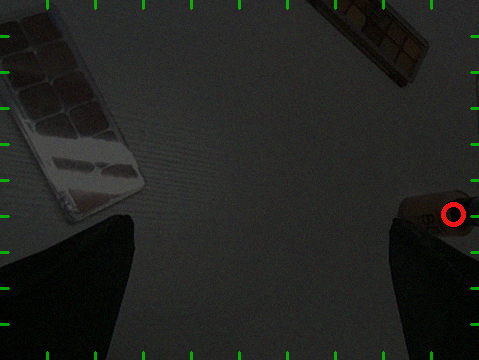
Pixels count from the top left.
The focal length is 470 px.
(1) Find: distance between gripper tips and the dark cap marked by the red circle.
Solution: 25.3 centimeters
